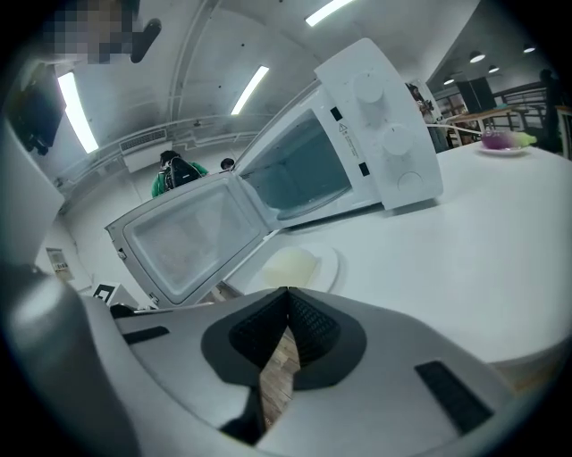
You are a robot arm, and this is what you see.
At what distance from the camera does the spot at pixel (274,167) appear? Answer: It's roughly 51.4 centimetres from the lens.
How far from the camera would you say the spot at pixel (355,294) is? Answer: It's about 12.9 centimetres away.
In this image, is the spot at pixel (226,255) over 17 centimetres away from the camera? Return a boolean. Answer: True
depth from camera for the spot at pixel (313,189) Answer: That's 55.2 centimetres.
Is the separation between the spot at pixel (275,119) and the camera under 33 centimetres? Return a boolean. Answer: True
